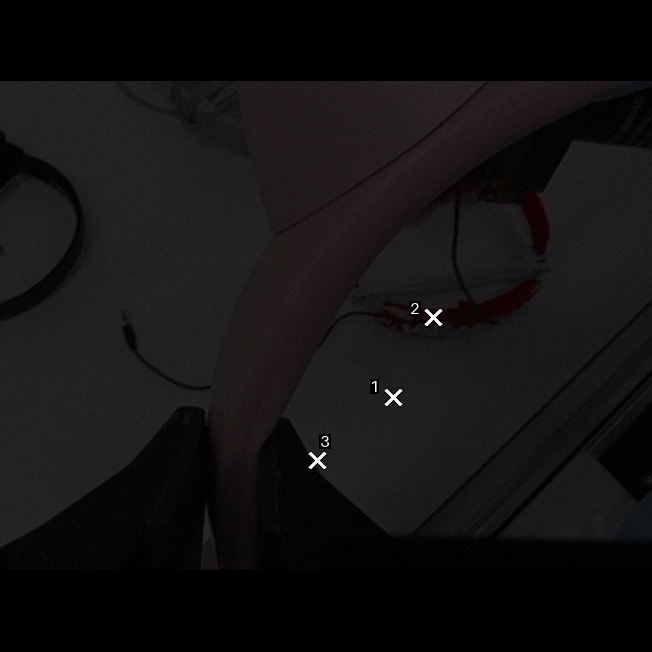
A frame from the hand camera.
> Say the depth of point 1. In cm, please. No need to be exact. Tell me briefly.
56cm or so.
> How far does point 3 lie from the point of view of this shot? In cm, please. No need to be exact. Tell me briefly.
That's 53cm.
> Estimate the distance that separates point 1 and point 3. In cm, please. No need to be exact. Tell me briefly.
About 8cm, straight-line.
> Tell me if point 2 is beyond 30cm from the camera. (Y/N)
Y
